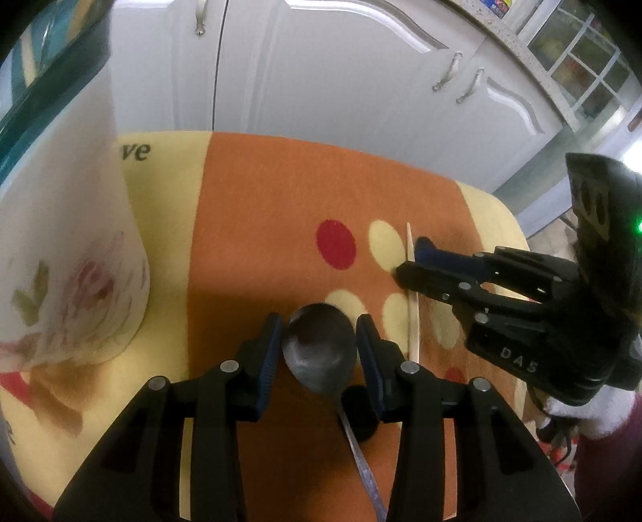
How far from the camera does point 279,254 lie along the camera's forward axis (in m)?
0.15

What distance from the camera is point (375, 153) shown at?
55.4cm

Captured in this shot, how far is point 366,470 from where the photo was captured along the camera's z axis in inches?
4.16

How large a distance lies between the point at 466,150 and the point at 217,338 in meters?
0.71

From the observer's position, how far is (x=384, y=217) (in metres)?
0.19

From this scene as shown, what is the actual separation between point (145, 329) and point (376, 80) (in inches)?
19.87

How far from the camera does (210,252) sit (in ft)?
0.45

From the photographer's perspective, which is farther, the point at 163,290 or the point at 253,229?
the point at 253,229

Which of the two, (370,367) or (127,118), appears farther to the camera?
(127,118)

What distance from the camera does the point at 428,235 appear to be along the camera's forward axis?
19.7 centimetres

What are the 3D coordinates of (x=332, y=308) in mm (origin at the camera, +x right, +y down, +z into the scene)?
(8, 22, 121)

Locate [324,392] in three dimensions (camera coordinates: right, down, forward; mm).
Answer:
(3, 66, 115)

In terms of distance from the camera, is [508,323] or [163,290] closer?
[508,323]

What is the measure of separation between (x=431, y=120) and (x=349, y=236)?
18.81 inches

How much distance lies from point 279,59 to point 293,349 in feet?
1.46

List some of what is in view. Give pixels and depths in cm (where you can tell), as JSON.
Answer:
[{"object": "white floral utensil cup", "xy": [68, 257]}, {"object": "dark metal spoon", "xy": [319, 353], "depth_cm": 11.5}]

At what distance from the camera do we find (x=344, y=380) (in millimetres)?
117

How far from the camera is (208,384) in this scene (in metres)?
0.07
